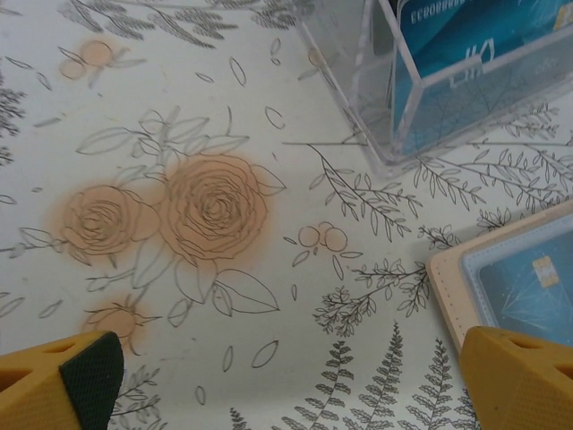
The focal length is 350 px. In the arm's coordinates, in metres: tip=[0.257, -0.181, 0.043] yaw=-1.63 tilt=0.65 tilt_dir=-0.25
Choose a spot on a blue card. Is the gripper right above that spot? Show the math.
Blue card: at (528, 286)
Where the gripper would land: (276, 328)
Error right in the image ≈ 0.097 m
Error up in the image ≈ 0.013 m
Image right, in the arm's axes = (cos(yaw), sin(yaw)) = (cos(-1.63), sin(-1.63)) = (-0.059, -0.998)
Image up, in the arm's axes = (-sin(yaw), cos(yaw)) = (0.998, -0.059)
Move = error right · image right + error up · image up = 0.097 · (-0.059, -0.998) + 0.013 · (0.998, -0.059) = (0.007, -0.098) m
Goal = tip + move = (0.257, -0.181) + (0.007, -0.098) = (0.264, -0.279) m
Length of the move = √(0.007² + (-0.098)²) = 0.098 m
Lined up (within 0.02 m)? 0.098 ≥ 0.02, so no
